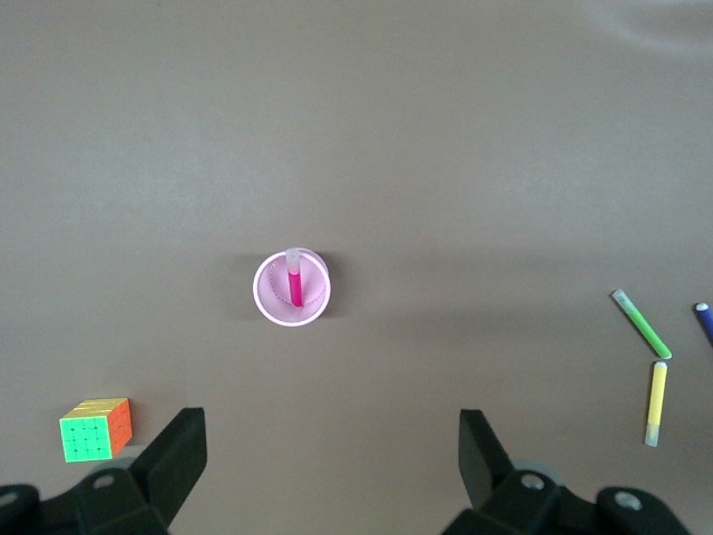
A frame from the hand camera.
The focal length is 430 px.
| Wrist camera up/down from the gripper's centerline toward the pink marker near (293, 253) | up |
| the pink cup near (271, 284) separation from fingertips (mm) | 438 |
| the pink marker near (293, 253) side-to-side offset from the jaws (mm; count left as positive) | +65 |
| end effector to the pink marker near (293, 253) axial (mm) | 327 |
